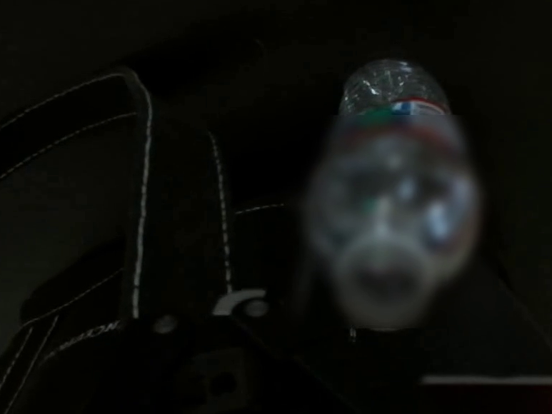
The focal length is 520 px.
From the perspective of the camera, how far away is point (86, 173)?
1.248 ft

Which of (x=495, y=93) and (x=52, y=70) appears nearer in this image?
(x=495, y=93)

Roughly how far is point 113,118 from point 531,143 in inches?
10.27

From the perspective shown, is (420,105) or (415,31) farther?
(415,31)

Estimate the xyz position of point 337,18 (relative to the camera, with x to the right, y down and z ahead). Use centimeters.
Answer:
(3.6, -11.0, 30.2)

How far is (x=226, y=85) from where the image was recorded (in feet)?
1.09

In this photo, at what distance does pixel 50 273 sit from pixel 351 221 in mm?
328

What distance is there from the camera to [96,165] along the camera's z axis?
375 millimetres

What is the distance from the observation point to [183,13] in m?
0.32

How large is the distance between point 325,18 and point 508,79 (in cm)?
11.5

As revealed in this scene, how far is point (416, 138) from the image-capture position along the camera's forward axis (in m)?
0.19

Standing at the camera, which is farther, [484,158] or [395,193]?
[484,158]

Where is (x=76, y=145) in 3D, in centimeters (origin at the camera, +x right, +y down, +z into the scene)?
(-13.2, -4.1, 37.1)

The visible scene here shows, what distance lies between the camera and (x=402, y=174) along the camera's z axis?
0.594 feet

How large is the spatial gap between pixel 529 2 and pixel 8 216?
1.246ft

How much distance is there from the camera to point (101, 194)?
0.39m

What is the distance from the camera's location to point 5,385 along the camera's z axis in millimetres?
359
